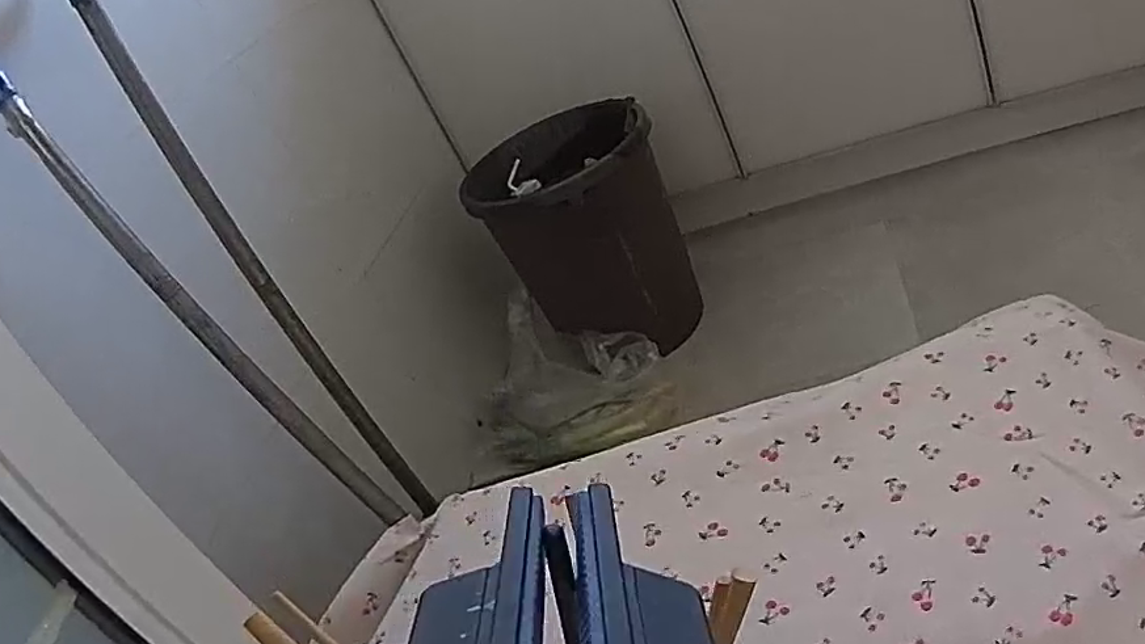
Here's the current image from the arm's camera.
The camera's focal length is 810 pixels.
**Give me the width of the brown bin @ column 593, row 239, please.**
21.3 cm

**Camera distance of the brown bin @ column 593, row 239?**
95.9 cm

